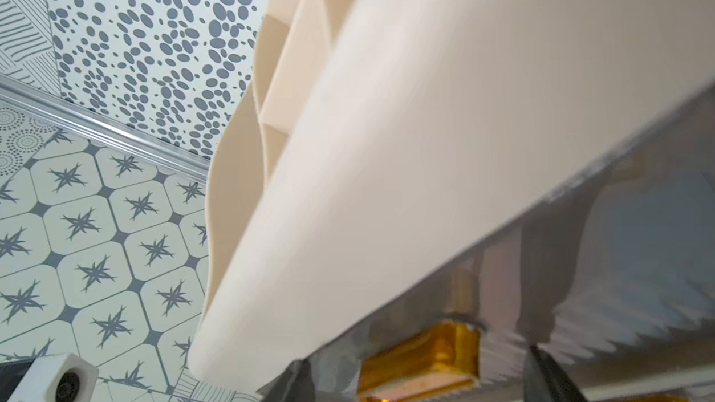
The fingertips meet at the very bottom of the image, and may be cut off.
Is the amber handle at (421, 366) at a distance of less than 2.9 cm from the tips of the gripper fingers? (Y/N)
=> Y
